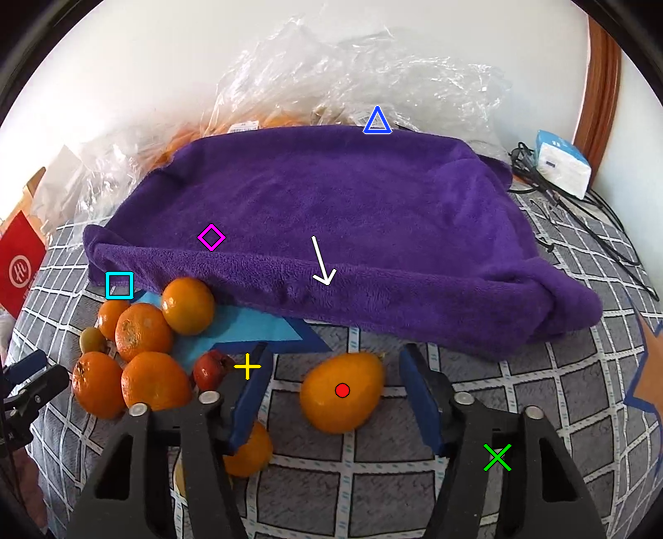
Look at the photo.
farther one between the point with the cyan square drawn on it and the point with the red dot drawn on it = point with the cyan square drawn on it
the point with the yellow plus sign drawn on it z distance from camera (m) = 0.088
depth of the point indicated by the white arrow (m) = 0.117
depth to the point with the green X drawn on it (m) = 0.084
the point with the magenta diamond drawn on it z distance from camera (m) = 0.182
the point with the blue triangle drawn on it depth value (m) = 0.260
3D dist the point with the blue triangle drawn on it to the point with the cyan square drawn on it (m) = 0.324
